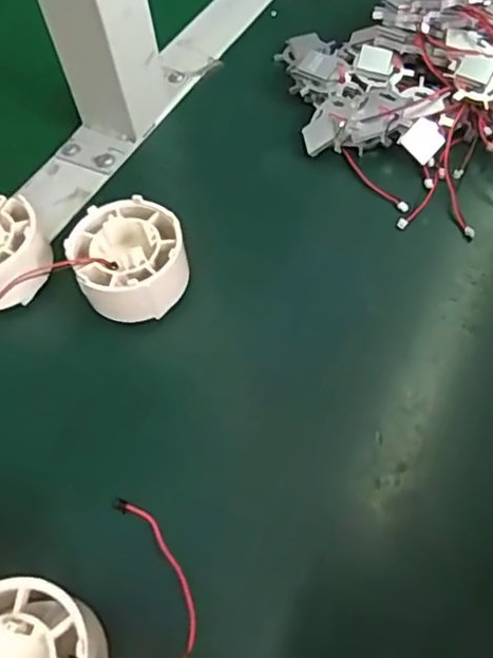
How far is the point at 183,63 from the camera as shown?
42.4cm

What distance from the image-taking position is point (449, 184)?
13.72 inches

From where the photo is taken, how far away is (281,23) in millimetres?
443

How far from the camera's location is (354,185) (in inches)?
13.96

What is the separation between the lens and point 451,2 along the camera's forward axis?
0.360 m

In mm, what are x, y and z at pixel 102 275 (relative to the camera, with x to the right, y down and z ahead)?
(-63, -27, 298)

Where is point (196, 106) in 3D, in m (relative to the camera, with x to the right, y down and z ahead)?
(-0.031, -0.146, 0.399)

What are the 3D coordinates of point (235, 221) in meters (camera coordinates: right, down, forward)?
(-0.005, -0.064, 0.360)

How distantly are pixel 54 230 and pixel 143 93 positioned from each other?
96 millimetres

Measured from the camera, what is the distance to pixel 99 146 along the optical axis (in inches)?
15.19

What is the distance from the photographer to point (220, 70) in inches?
16.49

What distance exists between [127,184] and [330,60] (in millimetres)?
149

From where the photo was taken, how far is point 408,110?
13.89 inches

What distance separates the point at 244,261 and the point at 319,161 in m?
0.075

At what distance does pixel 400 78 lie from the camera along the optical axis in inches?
14.41
